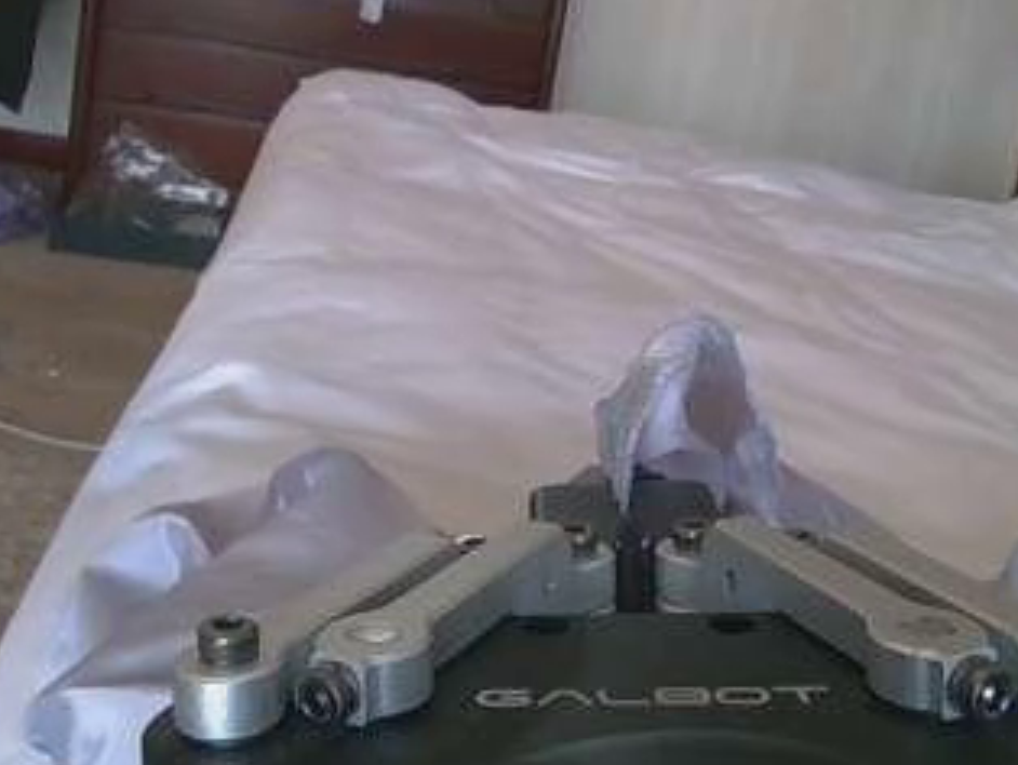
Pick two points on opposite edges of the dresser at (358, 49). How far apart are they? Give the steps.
Physical size ≈ 115.0 cm
Edges: (87, 10), (552, 77)
Size in pixels = √((552 − 87)² + (77 − 10)²) = 470 px
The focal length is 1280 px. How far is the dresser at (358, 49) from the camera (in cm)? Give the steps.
Depth = focal length × physical size / size in pixels = 1280 × 115.0 / 470 = 313.2 cm
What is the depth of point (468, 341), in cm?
73.0
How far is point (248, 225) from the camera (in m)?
0.983
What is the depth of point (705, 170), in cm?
157.4
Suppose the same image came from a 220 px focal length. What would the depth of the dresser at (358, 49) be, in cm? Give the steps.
Depth = focal length × physical size / size in pixels = 220 × 115.0 / 470 = 53.8 cm
